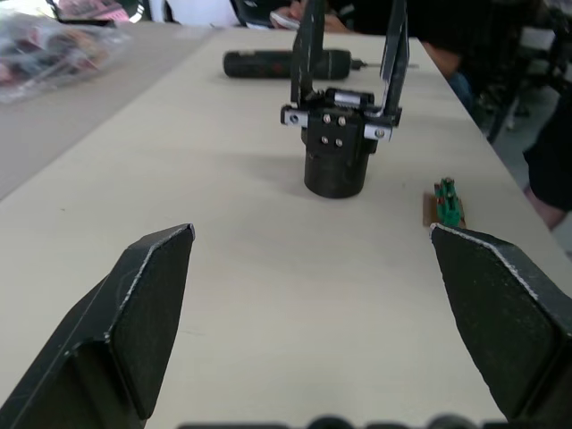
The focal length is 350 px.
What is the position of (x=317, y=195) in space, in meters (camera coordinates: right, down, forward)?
(0.024, -0.015, 0.272)

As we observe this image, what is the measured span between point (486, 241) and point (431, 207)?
0.641ft

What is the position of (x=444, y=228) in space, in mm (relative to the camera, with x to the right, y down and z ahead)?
(42, 4, 94)

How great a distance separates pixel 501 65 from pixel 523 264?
1186mm

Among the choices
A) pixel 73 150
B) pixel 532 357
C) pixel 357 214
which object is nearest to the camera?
pixel 532 357

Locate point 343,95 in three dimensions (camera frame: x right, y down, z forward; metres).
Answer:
(0.042, -0.087, 0.258)

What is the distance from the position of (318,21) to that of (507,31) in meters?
1.021

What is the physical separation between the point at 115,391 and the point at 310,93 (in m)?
0.226

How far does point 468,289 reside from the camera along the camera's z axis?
81 mm

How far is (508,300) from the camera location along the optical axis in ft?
0.222

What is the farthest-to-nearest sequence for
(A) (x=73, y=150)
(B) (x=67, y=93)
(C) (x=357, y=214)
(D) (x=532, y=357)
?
(B) (x=67, y=93)
(A) (x=73, y=150)
(C) (x=357, y=214)
(D) (x=532, y=357)

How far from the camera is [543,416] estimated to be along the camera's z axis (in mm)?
61

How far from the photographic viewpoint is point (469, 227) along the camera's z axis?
0.246 m

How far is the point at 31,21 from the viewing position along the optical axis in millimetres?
485

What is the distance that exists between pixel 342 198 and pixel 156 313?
208mm

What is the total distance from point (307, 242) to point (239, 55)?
339 millimetres

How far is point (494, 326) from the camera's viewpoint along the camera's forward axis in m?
0.071

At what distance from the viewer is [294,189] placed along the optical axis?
27.7cm

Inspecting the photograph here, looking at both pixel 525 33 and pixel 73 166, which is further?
pixel 525 33

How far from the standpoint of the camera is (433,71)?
1.779 ft

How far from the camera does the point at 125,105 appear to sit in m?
0.404

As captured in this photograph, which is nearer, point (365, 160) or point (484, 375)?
point (484, 375)

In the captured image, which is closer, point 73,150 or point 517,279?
point 517,279
